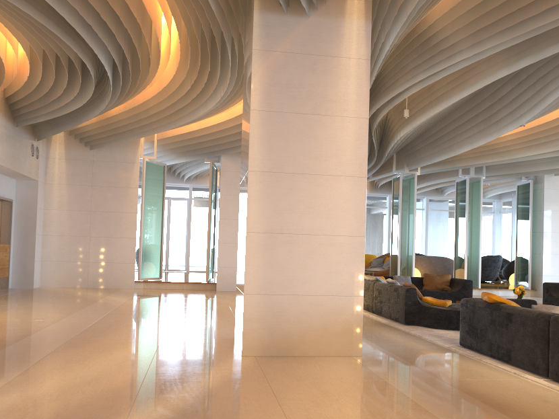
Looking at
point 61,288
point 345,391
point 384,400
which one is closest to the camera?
point 384,400

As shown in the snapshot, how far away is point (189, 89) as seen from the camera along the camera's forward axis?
10765 mm

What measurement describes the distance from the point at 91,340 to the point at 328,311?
2.72 m

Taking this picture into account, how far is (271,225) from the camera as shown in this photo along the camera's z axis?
20.0 ft

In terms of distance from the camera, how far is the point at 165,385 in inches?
181

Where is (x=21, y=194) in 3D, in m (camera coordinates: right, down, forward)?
(-6.19, -0.36, 14.71)

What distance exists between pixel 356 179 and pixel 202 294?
28.0 ft

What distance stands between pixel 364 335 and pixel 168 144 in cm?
1010

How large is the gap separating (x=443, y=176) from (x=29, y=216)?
12.1m

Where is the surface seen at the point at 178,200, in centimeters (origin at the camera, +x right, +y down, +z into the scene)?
(-386, -35, 2307)

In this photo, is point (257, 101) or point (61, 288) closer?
point (257, 101)

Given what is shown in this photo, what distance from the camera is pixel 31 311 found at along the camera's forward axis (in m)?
9.62

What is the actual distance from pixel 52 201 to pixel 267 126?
425 inches

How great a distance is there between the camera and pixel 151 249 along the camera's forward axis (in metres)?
16.0

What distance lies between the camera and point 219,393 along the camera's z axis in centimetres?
441

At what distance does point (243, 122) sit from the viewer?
7.16 metres

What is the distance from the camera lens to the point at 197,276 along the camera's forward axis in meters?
19.0

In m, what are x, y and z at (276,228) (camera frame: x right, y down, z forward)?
(-0.03, 0.19, 6.10)

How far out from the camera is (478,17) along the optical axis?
6.79 m

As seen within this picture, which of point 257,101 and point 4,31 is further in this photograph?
point 4,31

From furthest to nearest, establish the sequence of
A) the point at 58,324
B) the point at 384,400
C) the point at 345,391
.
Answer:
the point at 58,324
the point at 345,391
the point at 384,400

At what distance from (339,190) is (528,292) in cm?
1283

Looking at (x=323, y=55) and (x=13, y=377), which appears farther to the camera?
(x=323, y=55)
